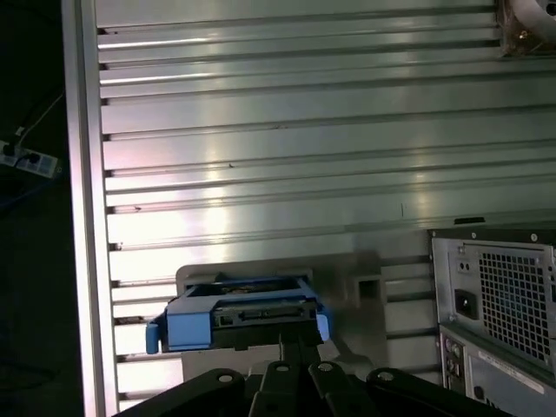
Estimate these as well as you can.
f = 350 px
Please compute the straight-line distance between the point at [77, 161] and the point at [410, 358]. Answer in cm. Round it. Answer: 42 cm
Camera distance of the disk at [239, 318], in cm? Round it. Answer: 22 cm
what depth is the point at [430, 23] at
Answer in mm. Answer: 389 mm
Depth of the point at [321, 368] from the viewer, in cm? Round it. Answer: 11 cm
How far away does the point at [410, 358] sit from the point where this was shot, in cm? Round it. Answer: 37 cm
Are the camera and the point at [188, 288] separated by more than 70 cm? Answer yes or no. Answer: no
